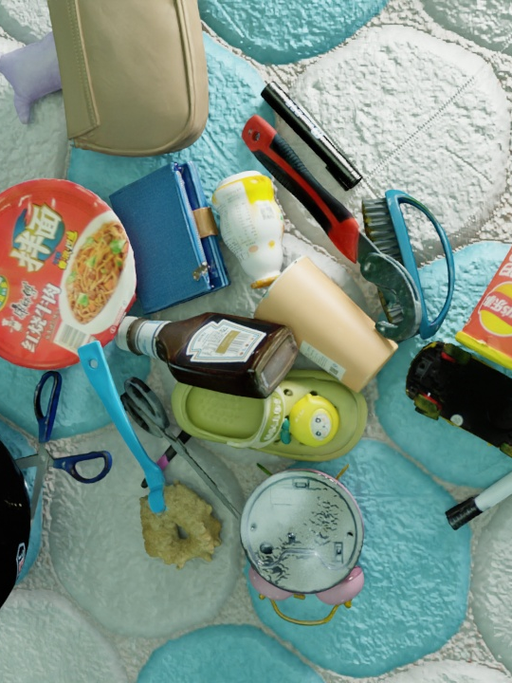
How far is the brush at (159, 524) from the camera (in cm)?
86.6
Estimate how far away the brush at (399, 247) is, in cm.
80.8
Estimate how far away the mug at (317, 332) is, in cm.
81.6
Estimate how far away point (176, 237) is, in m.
0.852
